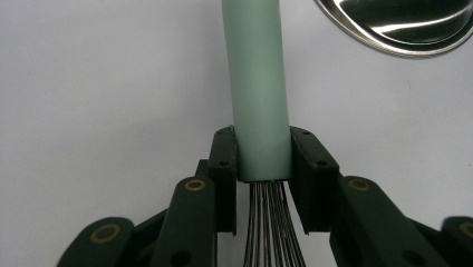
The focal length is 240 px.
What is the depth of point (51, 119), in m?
0.125
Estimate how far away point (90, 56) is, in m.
0.135
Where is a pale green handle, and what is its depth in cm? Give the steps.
Location: (251, 18)
Edge pixels: (233, 91), (285, 87)
Apparent size = √((285 - 233)² + (91 - 87)²) = 52 px
True size ≈ 1.9 cm
Depth = focal length · true size / apparent size = 240 · 1.9 / 52 = 8.8 cm
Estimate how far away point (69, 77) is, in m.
0.131
